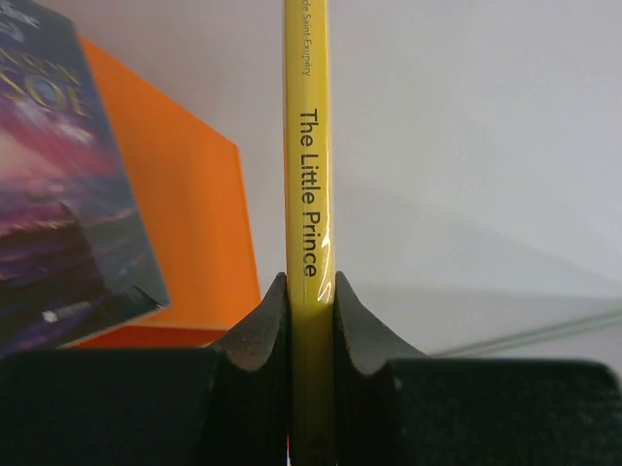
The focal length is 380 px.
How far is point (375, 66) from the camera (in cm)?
46.9
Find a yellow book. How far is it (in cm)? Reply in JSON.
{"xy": [307, 70], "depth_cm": 11.8}
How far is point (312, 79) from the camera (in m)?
0.12
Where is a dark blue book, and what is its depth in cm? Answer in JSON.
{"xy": [81, 276], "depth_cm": 20.6}
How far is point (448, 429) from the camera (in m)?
0.03
